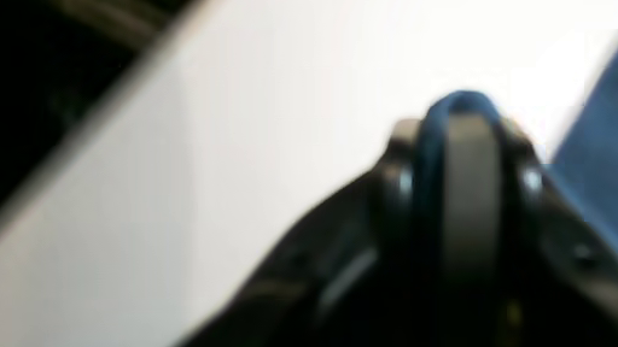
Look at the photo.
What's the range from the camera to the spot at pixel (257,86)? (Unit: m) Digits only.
0.327
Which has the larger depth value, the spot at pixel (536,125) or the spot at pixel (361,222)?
spot at pixel (536,125)
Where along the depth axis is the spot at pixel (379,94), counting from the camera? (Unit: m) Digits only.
0.305
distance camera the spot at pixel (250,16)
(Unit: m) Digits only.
0.352
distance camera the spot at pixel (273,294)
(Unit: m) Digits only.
0.081
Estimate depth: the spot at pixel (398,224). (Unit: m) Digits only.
0.097
